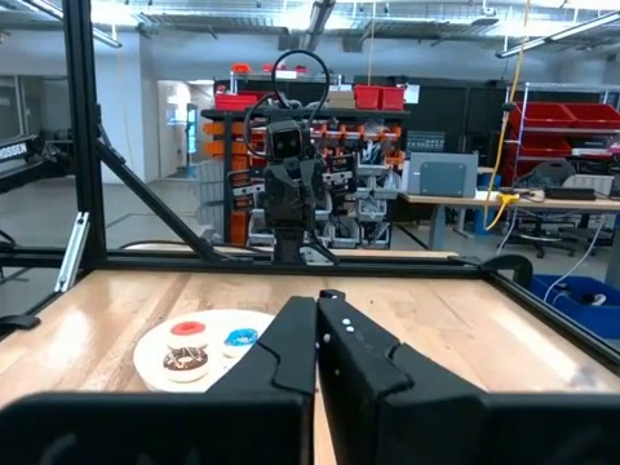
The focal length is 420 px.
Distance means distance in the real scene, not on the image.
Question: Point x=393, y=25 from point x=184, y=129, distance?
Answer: around 2696 millimeters

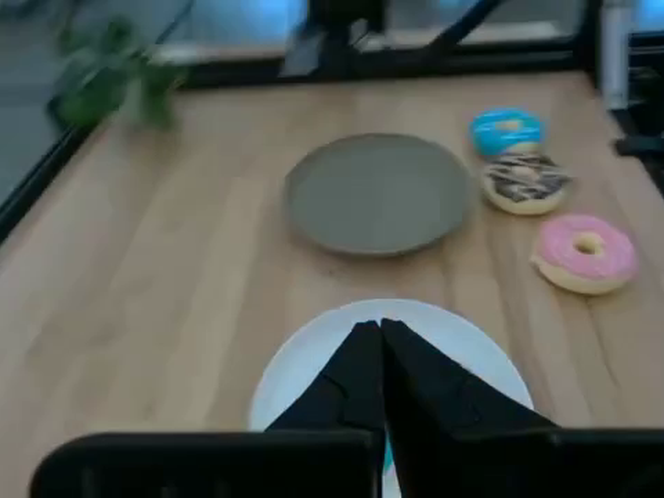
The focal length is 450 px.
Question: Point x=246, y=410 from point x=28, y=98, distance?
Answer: around 2540 millimeters

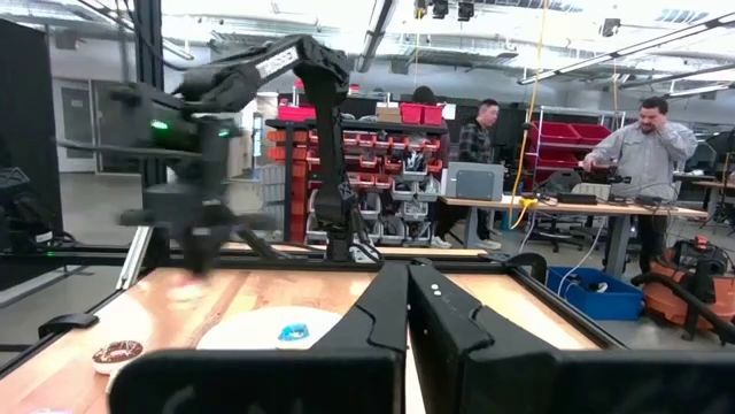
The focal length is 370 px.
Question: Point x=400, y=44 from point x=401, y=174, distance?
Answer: around 3121 millimeters

